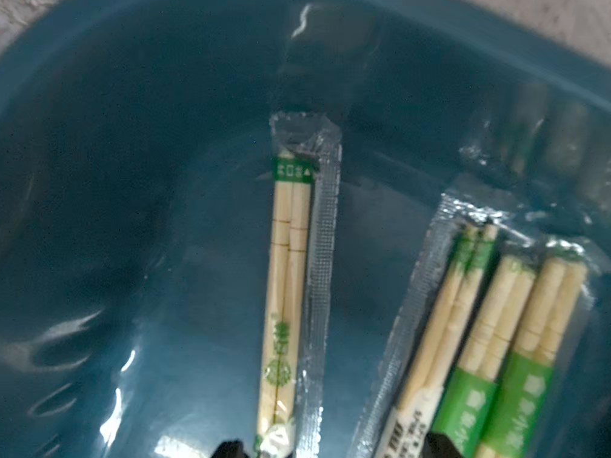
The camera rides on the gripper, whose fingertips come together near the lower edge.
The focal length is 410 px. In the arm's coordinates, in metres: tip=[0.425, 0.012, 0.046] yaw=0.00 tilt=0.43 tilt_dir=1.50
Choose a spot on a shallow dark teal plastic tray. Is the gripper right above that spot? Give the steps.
Shallow dark teal plastic tray: pixel (86, 359)
Where the gripper would land: (330, 395)
Offset right in the picture: about -0.072 m
Offset up in the picture: about 0.012 m
Picture right, in the arm's axes = (cos(yaw), sin(yaw)) = (cos(0.00), sin(0.00)) = (1.000, 0.000)
Picture up, in the arm's axes = (-sin(yaw), cos(yaw)) = (0.000, 1.000)
Move = offset right * picture right + offset up * picture up = -0.072 * (1.000, 0.000) + 0.012 * (0.000, 1.000) = (-0.072, 0.012) m
Target = tip + move = (0.425, 0.012) + (-0.072, 0.012) = (0.353, 0.024) m
Length of the move = sqrt((-0.072)^2 + 0.012^2) = 0.073 m
Lined up (within 0.02 m)? 0.073 >= 0.02, so no
